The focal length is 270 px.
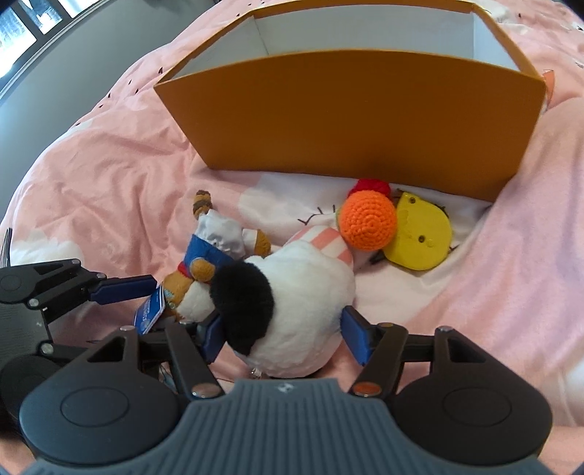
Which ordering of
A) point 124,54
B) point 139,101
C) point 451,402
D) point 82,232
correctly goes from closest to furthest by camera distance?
point 451,402 < point 82,232 < point 139,101 < point 124,54

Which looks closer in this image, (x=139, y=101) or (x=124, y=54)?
(x=139, y=101)

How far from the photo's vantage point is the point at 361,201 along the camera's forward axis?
180mm

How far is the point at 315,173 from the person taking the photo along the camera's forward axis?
24.7 centimetres

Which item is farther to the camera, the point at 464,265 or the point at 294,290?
the point at 464,265

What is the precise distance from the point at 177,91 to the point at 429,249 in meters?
0.248

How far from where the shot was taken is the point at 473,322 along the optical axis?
14.6 centimetres

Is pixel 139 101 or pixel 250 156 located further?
pixel 139 101

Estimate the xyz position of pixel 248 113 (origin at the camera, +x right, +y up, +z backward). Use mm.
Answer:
(-33, 110, -204)

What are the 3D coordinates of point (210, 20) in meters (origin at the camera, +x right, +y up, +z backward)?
(-0.241, 0.698, -0.603)

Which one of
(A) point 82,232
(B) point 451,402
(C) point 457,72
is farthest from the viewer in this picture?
(A) point 82,232

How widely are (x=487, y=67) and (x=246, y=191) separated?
0.742 ft

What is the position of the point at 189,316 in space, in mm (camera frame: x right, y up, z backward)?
(-71, -50, -185)

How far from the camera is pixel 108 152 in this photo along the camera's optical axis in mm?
284

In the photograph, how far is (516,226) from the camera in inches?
5.67

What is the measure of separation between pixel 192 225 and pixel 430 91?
0.244m

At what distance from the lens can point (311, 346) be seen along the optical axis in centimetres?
12.5

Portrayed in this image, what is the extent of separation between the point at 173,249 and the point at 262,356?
0.627 ft

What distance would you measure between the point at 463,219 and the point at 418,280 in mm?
65

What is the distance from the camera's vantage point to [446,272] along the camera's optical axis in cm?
18.8

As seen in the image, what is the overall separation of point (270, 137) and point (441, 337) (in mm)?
202

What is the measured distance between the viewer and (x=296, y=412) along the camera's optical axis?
5.0cm

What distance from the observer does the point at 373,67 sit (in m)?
0.132
